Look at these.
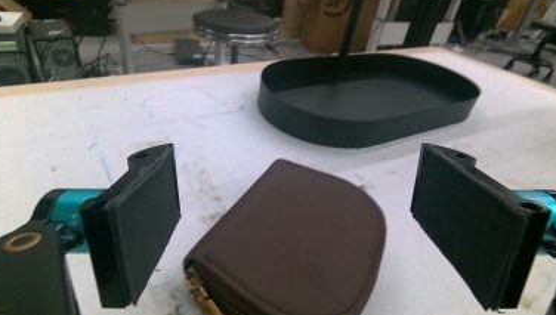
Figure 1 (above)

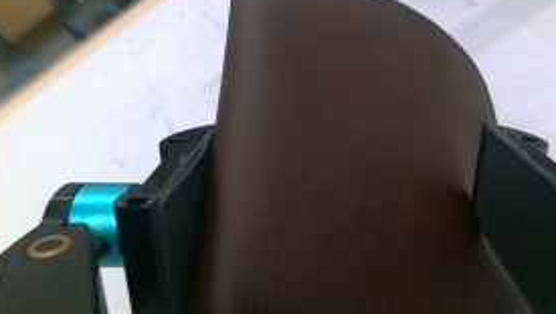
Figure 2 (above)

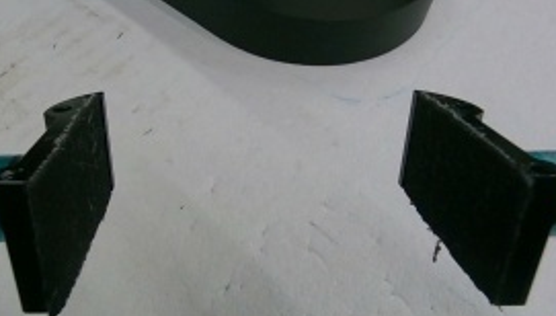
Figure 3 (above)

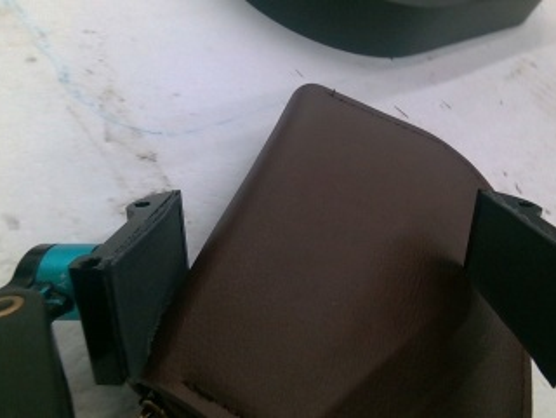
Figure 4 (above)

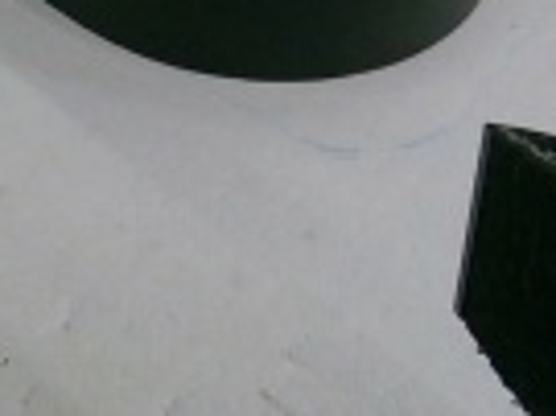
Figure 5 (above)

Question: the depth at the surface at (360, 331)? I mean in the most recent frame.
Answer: 197 mm

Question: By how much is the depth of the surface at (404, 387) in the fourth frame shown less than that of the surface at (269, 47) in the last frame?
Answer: 148 mm

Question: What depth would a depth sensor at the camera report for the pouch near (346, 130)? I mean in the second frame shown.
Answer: 88 mm

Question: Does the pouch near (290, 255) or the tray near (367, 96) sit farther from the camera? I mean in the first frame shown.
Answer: The tray

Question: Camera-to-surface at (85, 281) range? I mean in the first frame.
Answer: 163 mm

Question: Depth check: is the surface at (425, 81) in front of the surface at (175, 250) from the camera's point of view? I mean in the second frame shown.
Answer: Nope

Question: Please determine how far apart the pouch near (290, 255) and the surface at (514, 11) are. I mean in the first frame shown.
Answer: 4671 mm

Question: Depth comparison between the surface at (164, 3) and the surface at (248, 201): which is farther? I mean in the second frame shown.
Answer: The surface at (164, 3)

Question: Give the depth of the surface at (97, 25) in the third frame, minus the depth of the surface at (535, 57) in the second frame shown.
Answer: 81 mm

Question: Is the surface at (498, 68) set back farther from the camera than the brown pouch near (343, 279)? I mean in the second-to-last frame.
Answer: Yep

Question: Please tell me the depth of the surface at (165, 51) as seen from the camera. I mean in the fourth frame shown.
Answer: 158 mm

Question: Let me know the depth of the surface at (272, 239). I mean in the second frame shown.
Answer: 74 mm

